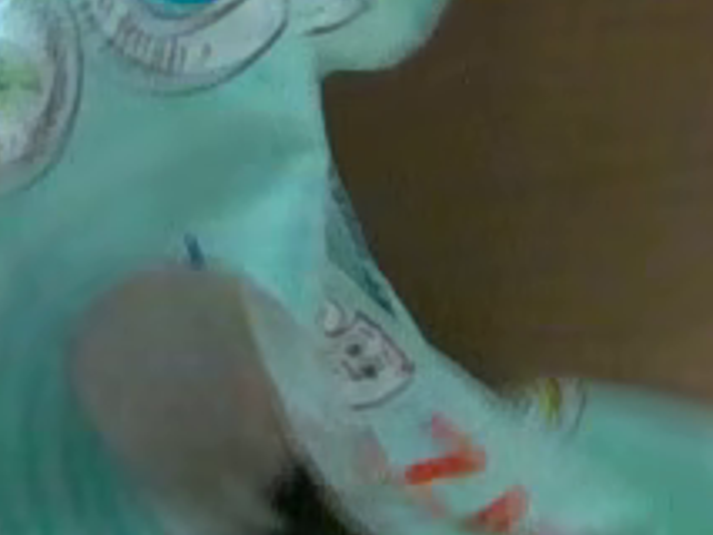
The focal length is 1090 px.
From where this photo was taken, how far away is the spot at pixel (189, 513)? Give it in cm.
9.4 cm

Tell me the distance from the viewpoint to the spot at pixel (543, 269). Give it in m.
0.128 m

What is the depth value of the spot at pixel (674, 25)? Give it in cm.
12.8 cm

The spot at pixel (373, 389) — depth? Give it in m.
0.103 m

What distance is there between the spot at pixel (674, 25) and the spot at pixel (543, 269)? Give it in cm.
3.0 cm

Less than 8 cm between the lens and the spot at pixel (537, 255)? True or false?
false

